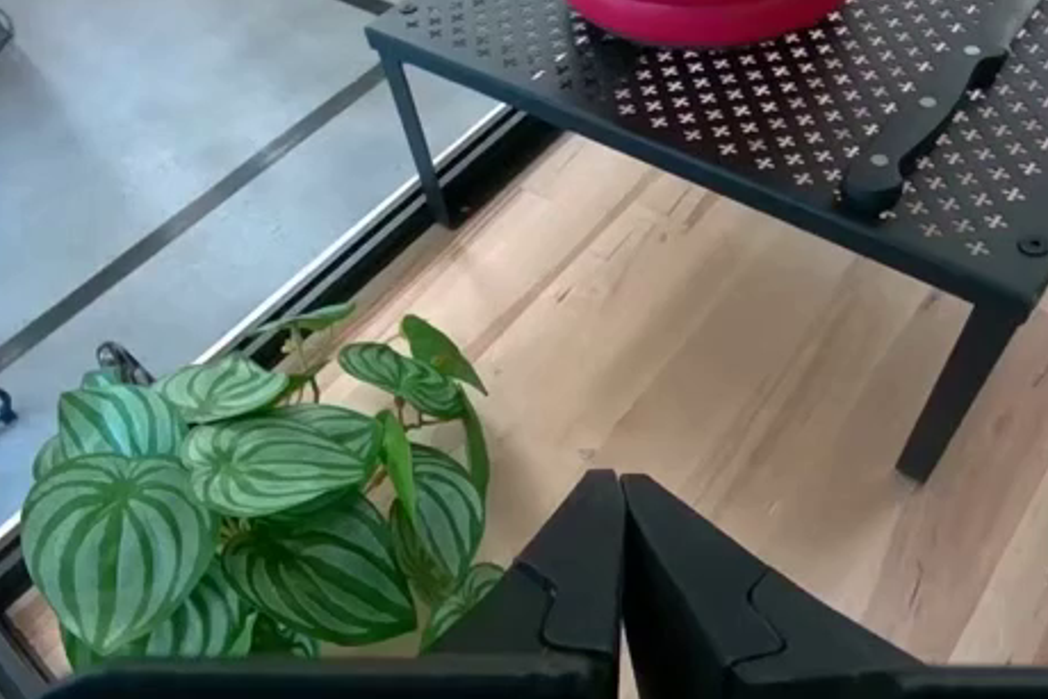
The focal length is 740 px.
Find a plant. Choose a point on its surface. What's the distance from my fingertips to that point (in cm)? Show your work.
Where the fingertips would meet: at (613, 517), depth ≈ 11.0 cm
Plant: at (213, 543), depth ≈ 22.0 cm
Ahead = object depth - fingertip depth = 22.0 - 11.0 = 11.0 cm
Right of the fingertips ≈ -10.9 cm
Down from the fingertips ≈ 2.7 cm
Straight-line distance = √(ahead² + right² + down²) = √(11.0² + (-10.9)² + 2.7²) = 15.7 cm
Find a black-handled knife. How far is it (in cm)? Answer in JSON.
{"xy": [875, 174], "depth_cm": 25.3}
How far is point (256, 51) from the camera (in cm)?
225.3
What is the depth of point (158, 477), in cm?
22.6
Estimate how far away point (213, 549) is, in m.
0.220
